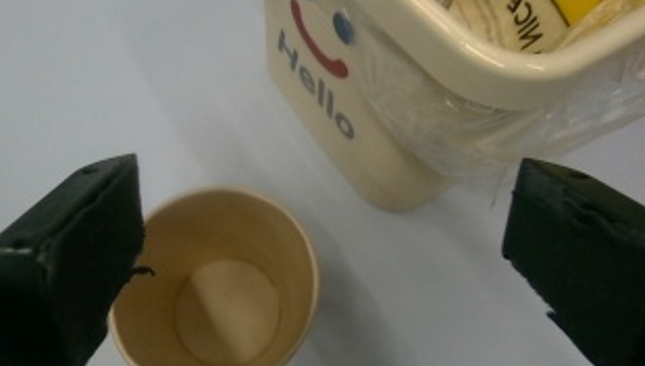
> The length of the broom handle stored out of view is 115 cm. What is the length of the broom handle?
115 cm
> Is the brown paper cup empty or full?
The brown paper cup is empty.
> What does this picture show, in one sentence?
Dark gripper fingers reach over a pale surface holding a brown paper cup and a cream bin printed with "Hello" and lined with clear plastic.
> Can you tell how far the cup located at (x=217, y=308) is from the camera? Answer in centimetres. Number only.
23.0
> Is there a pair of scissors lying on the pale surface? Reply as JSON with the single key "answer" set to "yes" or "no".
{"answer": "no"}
